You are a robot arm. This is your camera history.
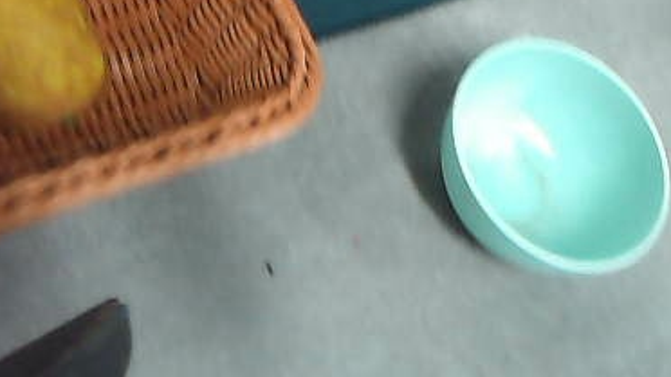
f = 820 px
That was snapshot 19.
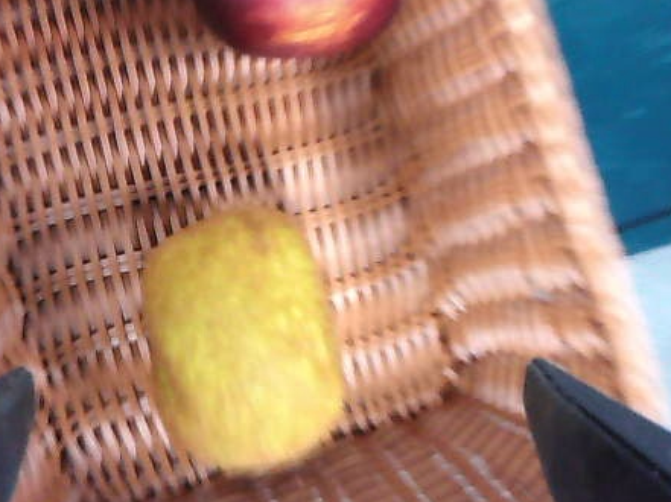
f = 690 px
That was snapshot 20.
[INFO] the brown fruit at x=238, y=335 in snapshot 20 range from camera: 6.8 inches
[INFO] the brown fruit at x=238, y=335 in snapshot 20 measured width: 1.9 inches
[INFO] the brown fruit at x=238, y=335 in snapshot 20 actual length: 2.7 inches
